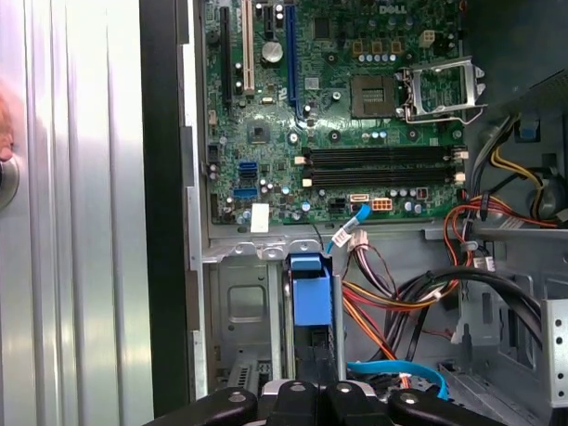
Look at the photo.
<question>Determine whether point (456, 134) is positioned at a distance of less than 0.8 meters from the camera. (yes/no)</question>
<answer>Yes</answer>
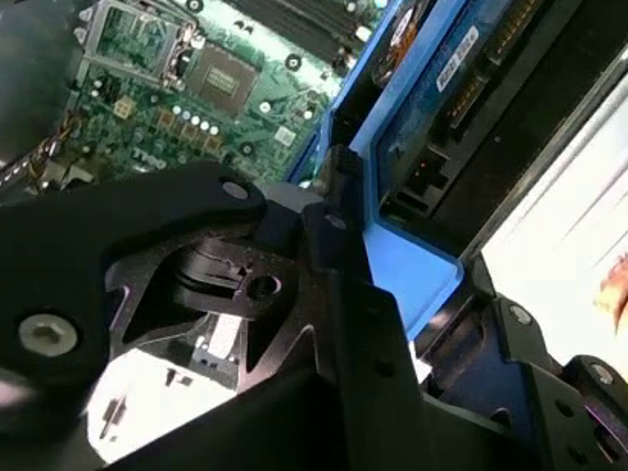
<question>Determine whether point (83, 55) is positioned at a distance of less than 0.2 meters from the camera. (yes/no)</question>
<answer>No</answer>
